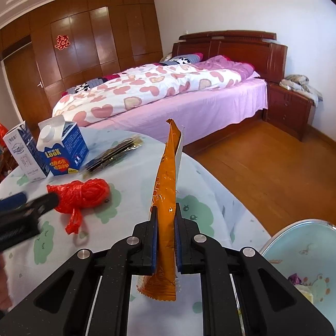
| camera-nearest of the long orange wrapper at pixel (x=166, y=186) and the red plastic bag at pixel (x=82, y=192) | the long orange wrapper |
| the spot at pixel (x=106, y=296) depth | 3.8 cm |
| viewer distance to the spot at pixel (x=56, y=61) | 192.1 cm |
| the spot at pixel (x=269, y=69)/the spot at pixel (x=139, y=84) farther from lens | the spot at pixel (x=269, y=69) |
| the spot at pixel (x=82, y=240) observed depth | 16.2 cm |
